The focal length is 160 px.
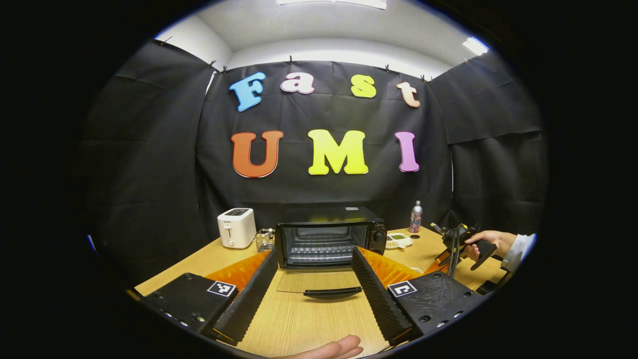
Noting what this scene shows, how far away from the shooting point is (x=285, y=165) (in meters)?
0.826

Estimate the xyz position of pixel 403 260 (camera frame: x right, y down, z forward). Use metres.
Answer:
(0.305, 0.313, 0.441)

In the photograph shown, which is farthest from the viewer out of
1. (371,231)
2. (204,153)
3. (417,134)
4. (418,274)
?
(417,134)

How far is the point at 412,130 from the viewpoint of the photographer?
834mm

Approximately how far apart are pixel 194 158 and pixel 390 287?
97.6 cm

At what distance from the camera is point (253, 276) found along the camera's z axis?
0.277ft

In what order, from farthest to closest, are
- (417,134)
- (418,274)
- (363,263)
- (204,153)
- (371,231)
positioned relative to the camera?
(417,134)
(204,153)
(371,231)
(363,263)
(418,274)

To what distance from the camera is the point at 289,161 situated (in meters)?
0.829

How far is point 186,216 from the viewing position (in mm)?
613

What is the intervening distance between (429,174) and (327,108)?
31.70 inches

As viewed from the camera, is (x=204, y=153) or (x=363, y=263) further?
(x=204, y=153)

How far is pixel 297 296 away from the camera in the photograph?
306mm

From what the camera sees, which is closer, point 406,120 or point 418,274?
point 418,274

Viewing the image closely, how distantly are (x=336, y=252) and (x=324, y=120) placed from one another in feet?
2.528

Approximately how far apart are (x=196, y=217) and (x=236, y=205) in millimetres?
261

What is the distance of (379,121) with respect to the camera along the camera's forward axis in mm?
864

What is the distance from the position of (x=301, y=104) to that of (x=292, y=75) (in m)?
0.287

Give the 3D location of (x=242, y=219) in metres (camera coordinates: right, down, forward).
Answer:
(-0.288, 0.161, 0.549)

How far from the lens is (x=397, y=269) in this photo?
8.9 centimetres

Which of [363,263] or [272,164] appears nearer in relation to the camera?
[363,263]

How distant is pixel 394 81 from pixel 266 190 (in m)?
1.241

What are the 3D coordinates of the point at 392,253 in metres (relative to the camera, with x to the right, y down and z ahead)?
(0.283, 0.306, 0.502)

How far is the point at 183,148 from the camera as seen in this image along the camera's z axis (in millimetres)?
594
